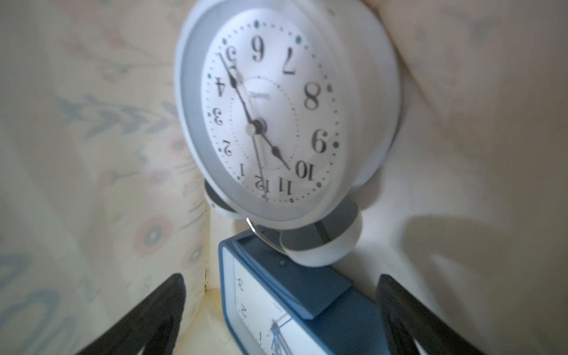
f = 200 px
> Shift the hand to face the blue square alarm clock at (294, 309): how much over and up or down? [mm]
I'd say 7 mm right and 33 mm down.
> Shift the hand to face the white round alarm clock at (287, 77): how much over and up or down? [mm]
I'd say 1 mm right and 85 mm up.
> Going 44 mm along the direction the fingers point: short of the white round alarm clock at (287, 77) still? True or false?
False
